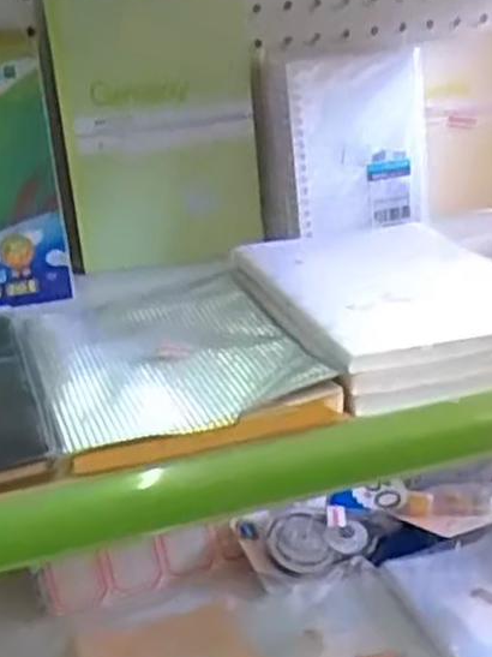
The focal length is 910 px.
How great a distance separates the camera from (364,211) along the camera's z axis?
0.73 metres

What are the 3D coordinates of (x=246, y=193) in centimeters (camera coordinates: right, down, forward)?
(0.0, -10.9, 75.6)

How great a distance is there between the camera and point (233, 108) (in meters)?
0.73

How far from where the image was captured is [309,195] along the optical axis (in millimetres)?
717

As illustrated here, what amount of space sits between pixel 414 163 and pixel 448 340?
0.988 ft

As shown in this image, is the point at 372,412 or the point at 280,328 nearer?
the point at 372,412

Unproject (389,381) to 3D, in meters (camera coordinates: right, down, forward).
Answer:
(0.073, 0.027, 0.469)

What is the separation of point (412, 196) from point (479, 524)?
294 mm

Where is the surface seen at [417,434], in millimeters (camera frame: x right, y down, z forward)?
(88, 55, 470)

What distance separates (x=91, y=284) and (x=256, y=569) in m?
0.29

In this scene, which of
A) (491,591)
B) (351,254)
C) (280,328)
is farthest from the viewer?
(491,591)

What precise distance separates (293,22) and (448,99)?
0.487ft

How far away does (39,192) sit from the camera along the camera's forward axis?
2.196 ft

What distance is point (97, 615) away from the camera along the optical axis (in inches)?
30.27

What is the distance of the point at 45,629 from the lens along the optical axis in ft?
2.43

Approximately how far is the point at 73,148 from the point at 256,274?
189mm

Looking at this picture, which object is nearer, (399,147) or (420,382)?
(420,382)

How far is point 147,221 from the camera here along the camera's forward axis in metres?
0.73

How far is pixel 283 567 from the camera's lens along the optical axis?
79.1 cm

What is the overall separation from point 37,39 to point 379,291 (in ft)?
1.02

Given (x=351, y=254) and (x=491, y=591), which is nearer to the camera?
(x=351, y=254)

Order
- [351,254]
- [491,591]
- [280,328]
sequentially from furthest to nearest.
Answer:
[491,591] → [351,254] → [280,328]

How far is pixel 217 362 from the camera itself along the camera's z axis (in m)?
0.52
